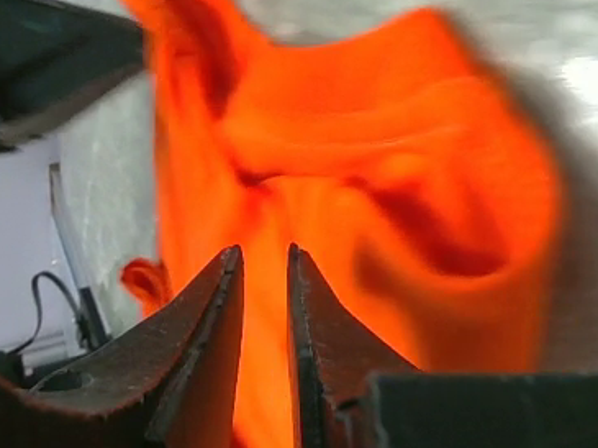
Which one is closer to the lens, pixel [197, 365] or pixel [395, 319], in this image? Pixel [197, 365]
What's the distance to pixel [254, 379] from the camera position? About 22.7 cm
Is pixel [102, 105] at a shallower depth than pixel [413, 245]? No
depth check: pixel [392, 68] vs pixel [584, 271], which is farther Pixel [392, 68]
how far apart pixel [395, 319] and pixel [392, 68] About 5.8 cm
